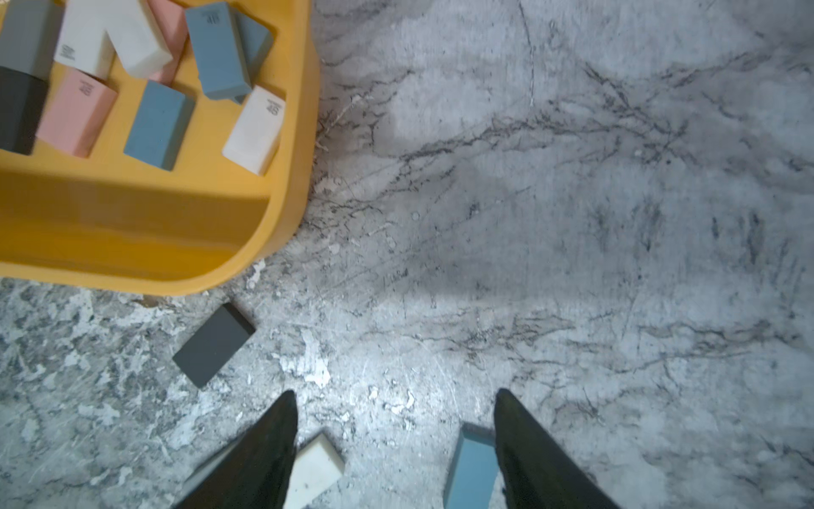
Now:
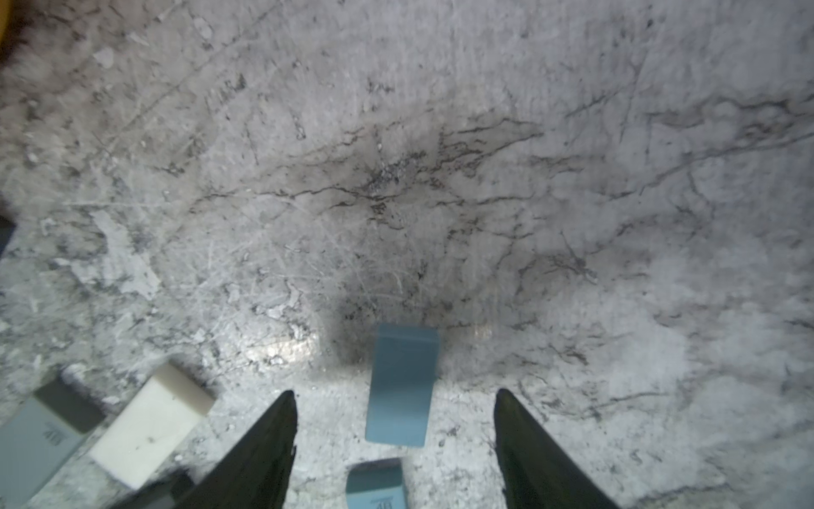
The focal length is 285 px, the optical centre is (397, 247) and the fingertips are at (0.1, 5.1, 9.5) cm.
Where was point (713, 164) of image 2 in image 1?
[679, 362]
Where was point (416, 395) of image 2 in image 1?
[480, 485]
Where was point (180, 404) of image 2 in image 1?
[332, 464]
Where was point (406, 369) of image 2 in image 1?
[479, 466]
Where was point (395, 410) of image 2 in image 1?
[464, 493]
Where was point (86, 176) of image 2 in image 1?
[305, 309]
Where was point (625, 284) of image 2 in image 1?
[623, 430]
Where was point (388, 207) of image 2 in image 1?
[478, 355]
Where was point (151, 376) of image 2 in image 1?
[313, 440]
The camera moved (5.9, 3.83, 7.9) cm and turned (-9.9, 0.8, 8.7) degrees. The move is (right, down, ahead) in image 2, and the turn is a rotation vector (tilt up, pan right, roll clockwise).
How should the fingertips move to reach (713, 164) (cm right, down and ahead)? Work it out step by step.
In image 1: (679, 362)
Lens distortion: small, but non-square pixels can throw off triangulation
Estimated depth ≈ 11.2 cm
Right of the camera ≈ 12.5 cm
Down from the camera ≈ -3.0 cm
From the fingertips = (right, down, depth) - fingertips = (12.5, -3.0, 11.2) - (0.1, 5.1, 9.5) = (12.4, -8.1, 1.7) cm
Between the fingers? no
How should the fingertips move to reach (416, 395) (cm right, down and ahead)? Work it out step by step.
In image 1: (480, 485)
Lens distortion: small
With the camera's turn undone = (480, 485) rotated by (9.9, -0.8, -8.7) degrees = (494, 398)
Shift in x = 494 - 416 = 78 px
Pixels from centre = 494 - 397 = 97 px
Depth = (focal length × move right - pixels from centre × move ahead) / shift = (285 × 5.9 - 97 × 7.9) / 78 = (1681.5 - 766.3) / 78 = 915.2 / 78 = 11.7 cm
Right of the camera ≈ 0.8 cm
Down from the camera ≈ 5.7 cm
From the fingertips = (right, down, depth) - fingertips = (0.8, 5.7, 11.7) - (0.1, 5.1, 9.5) = (0.7, 0.6, 2.2) cm
Between the fingers? no
